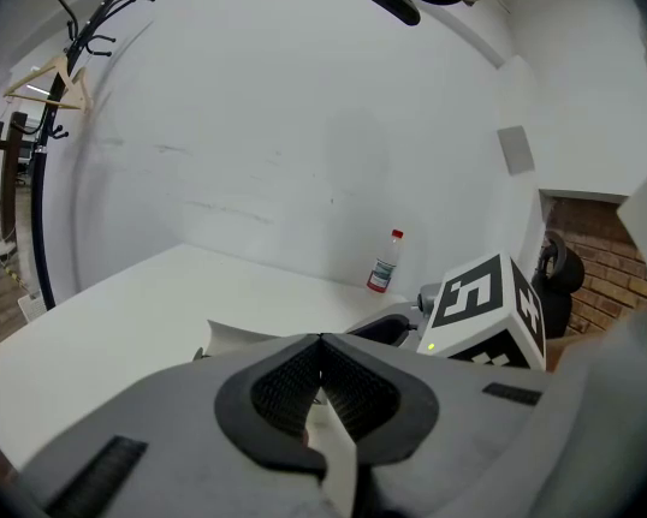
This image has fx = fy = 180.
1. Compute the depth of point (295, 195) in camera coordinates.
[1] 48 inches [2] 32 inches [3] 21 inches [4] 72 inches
[3] 21 inches
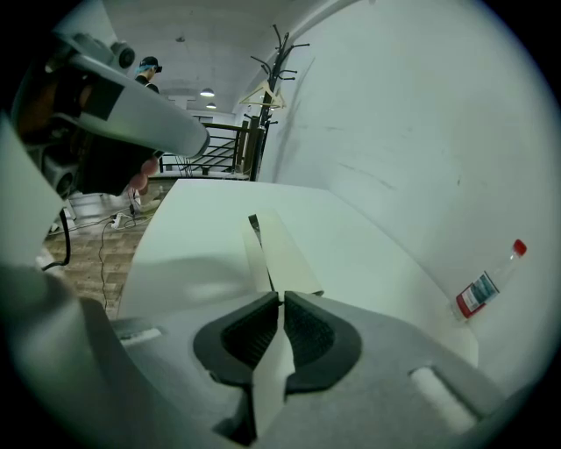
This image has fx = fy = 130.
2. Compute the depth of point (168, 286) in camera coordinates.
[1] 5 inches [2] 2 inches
[1] 5 inches
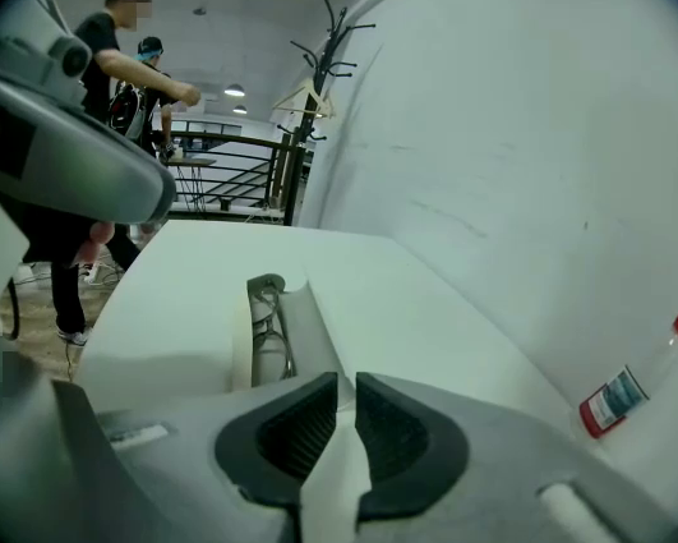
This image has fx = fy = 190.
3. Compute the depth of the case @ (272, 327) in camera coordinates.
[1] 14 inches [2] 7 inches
[2] 7 inches
